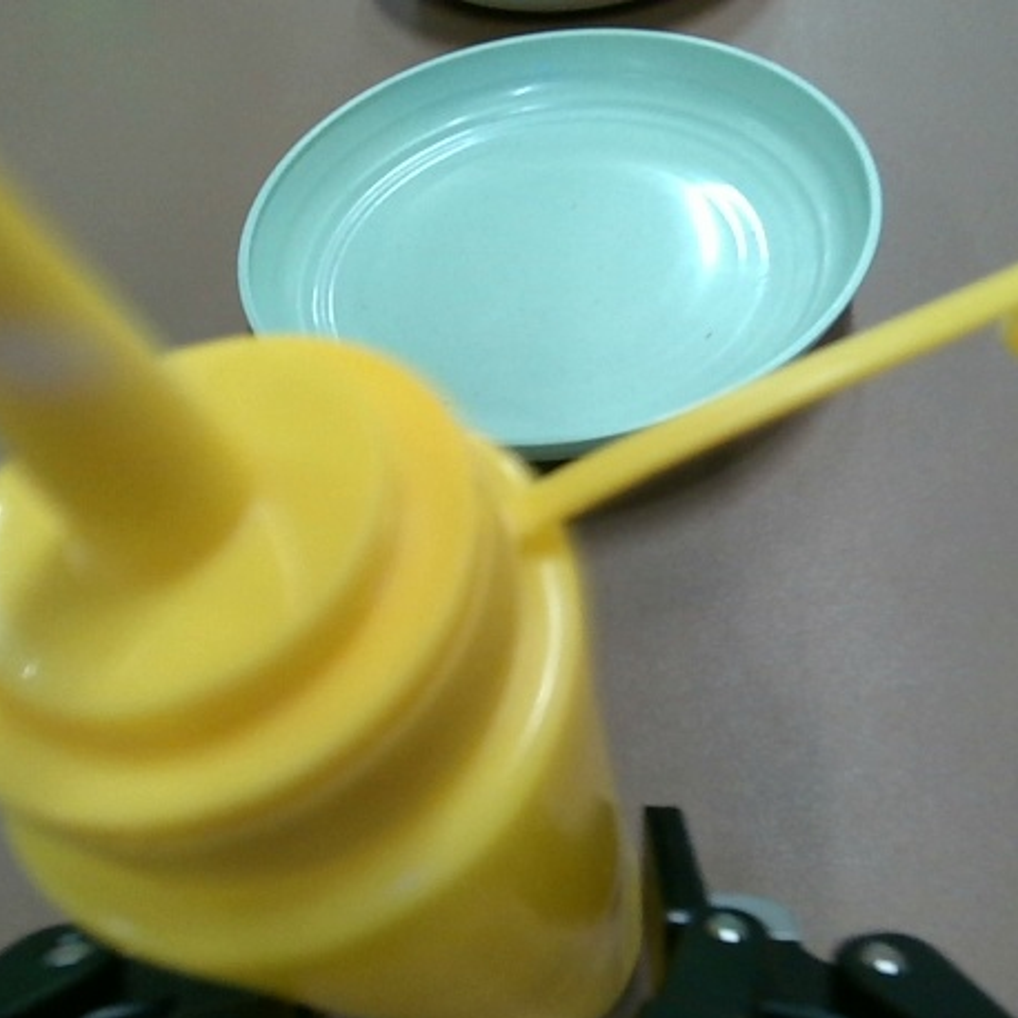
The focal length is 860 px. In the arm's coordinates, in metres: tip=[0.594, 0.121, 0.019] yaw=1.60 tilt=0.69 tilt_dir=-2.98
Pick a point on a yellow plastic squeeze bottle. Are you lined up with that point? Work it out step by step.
Yellow plastic squeeze bottle: pixel (256, 676)
Where the gripper would land if it went straight down: (509, 850)
Gap right in the picture ≈ 0.006 m, ignoring height (the point only appears left of the landing spot because of the viewpoint)
Gap up in the picture ≈ -0.017 m, ignoring height (the point only appears above the landing spot because of the viewpoint)
Picture right, in the arm's axes = (cos(yaw), sin(yaw)) = (cos(1.60), sin(1.60)) = (-0.029, 1.000)
Picture up, in the arm's axes = (-sin(yaw), cos(yaw)) = (-1.000, -0.029)
Move = gap right × picture right + gap up × picture up = 0.006 × (-0.029, 1.000) + (-0.017) × (-1.000, -0.029) = (0.017, 0.006) m
New position = tip + move = (0.594, 0.121) + (0.017, 0.006) = (0.611, 0.127) m
Length of the move = √(0.017² + 0.006²) = 0.018 m
Lined up (within 0.02 m)? 0.018 < 0.02, so yes
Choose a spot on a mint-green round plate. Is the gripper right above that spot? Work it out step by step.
Mint-green round plate: pixel (596, 227)
Where the gripper would land if it went straight down: (509, 850)
Gap right in the picture ≈ 0.023 m
Gap up in the picture ≈ 0.205 m
Picture right, in the arm's axes = (cos(yaw), sin(yaw)) = (cos(1.60), sin(1.60)) = (-0.029, 1.000)
Picture up, in the arm's axes = (-sin(yaw), cos(yaw)) = (-1.000, -0.029)
Move = gap right × picture right + gap up × picture up = 0.023 × (-0.029, 1.000) + 0.205 × (-1.000, -0.029) = (-0.206, 0.017) m
New position = tip + move = (0.594, 0.121) + (-0.206, 0.017) = (0.388, 0.138) m
Length of the move = √((-0.206)² + 0.017²) = 0.207 m
Lined up (within 0.02 m)? 0.207 ≥ 0.02, so no
